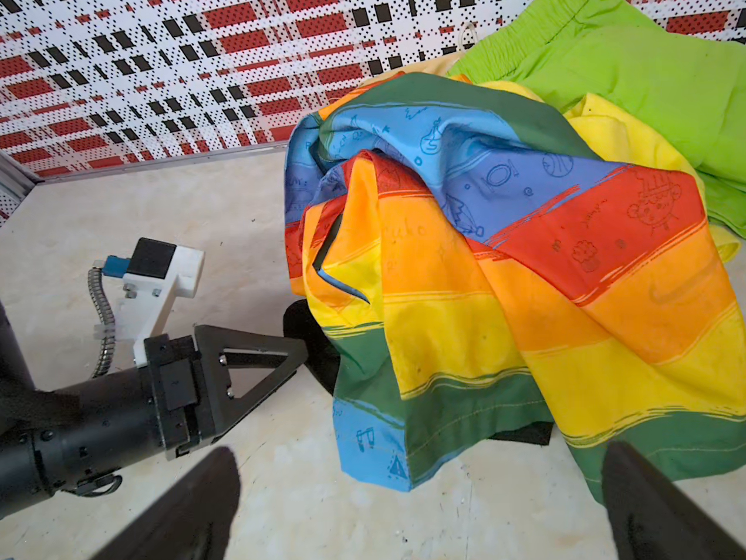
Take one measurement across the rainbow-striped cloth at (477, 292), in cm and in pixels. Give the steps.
Physical span ≈ 26.9 cm
Opposite edges: (324, 329), (711, 238)
Span in pixels = √((711 − 324)² + (329 − 238)²) = 398 px
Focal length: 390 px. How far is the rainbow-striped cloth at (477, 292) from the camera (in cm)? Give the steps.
Distance from the camera = focal length × physical span / span in pixels = 390 × 26.9 / 398 = 26.4 cm
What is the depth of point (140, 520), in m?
0.07
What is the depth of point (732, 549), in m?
0.06
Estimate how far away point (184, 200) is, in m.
0.59
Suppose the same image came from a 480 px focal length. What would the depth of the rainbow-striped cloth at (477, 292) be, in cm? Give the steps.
Distance from the camera = focal length × physical span / span in pixels = 480 × 26.9 / 398 = 32.4 cm
